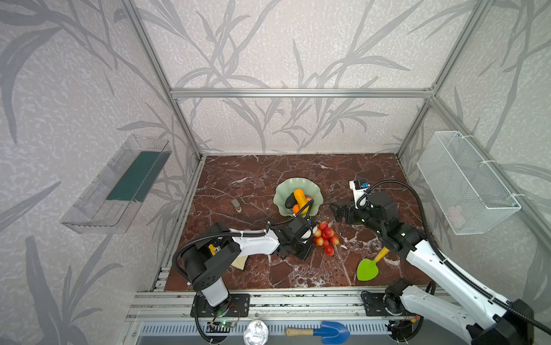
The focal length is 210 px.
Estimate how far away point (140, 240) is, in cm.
80.7
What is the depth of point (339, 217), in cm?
69.2
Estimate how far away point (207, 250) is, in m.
0.490
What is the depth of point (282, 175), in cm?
114.2
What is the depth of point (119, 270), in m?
0.711
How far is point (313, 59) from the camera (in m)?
0.878
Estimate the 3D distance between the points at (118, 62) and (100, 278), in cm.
68.8
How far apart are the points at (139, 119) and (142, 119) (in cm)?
2.3
